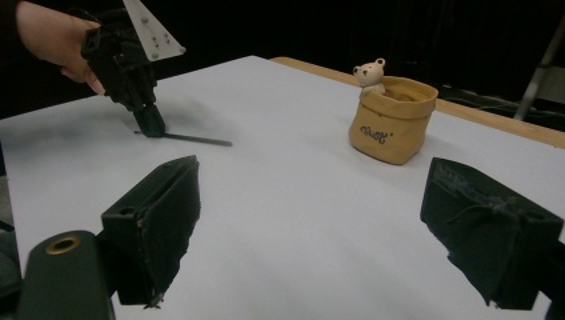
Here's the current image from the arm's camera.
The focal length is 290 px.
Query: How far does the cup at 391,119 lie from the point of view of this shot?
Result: 29.9 cm
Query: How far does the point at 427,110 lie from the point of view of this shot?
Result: 29.1 cm
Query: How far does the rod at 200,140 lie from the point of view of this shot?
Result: 38.1 cm
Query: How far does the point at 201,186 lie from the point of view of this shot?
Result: 30.8 cm
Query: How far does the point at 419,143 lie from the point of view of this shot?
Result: 31.7 cm
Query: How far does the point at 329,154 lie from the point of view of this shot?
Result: 34.9 cm
